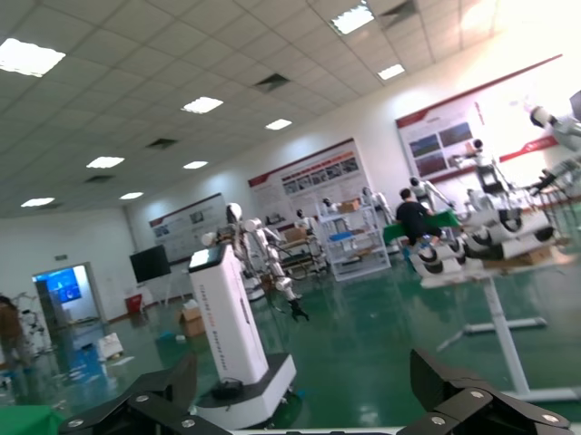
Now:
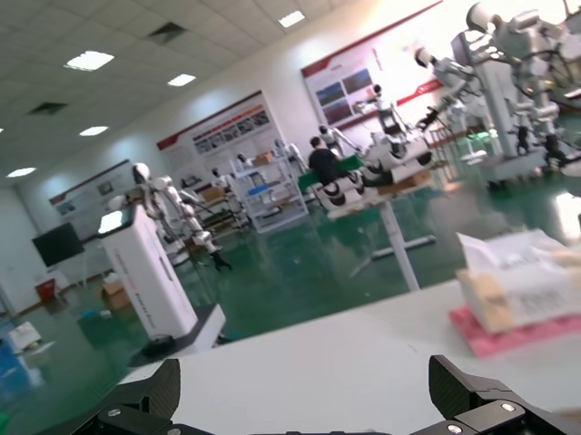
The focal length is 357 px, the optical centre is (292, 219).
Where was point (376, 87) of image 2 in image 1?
[476, 142]
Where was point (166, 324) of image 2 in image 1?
[238, 369]
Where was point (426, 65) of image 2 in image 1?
[543, 125]
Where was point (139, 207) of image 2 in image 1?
[228, 247]
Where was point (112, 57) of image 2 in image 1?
[221, 102]
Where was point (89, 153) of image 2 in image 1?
[188, 184]
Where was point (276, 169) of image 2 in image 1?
[361, 216]
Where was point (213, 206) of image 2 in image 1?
[294, 247]
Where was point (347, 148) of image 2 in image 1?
[439, 202]
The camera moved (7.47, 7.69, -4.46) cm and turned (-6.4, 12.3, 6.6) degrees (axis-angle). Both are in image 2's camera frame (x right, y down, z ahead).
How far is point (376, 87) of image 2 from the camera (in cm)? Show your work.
In image 1: (476, 142)
Lens distortion: small
Without the rotation = (476, 142) rotated by (6.4, -12.3, -6.6) degrees = (380, 91)
Disparity in x = 380 − 376 = 4 px, too small to triangulate
Depth by eye ≈ 547.3 cm
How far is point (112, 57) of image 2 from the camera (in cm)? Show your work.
In image 1: (221, 102)
Lens distortion: small
Without the rotation = (221, 102) rotated by (6.4, -12.3, -6.6) degrees = (113, 60)
Disparity in y = 60 − 57 = 3 px, too small to triangulate
Depth by eye ≈ 490.5 cm
